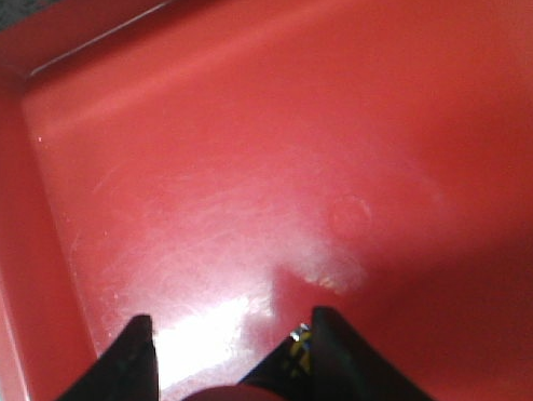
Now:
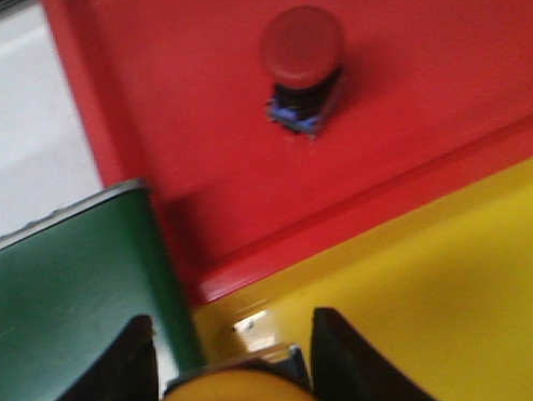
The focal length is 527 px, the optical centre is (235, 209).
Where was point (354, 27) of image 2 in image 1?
[454, 214]
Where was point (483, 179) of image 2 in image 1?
out of view
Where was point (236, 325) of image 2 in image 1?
out of view
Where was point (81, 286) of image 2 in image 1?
out of view
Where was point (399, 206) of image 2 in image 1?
out of view
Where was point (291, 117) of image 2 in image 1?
out of view
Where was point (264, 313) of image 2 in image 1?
out of view
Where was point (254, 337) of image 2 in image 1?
out of view
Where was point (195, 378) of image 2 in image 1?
on the gripper
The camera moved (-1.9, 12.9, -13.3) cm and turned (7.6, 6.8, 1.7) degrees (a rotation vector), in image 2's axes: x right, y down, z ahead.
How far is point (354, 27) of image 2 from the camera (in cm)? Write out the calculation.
In image 1: (454, 214)
Lens distortion: small
Without the rotation = (454, 214) rotated by (-7.6, -6.8, -1.7) degrees = (386, 277)
Disparity in y = 277 - 27 = 250 px
Pixels from centre = 277 - 209 = 68 px
Depth = (focal length · move down - pixels from centre · move ahead) / disparity = (527 · 12.9 - 68 · (-13.3)) / 250 = (6798.3 - (-904.4)) / 250 = 7702.7 / 250 = 30.8 cm
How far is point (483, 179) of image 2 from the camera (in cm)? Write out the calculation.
In image 1: out of view, so can't triangulate
Depth ≈ 26.1 cm
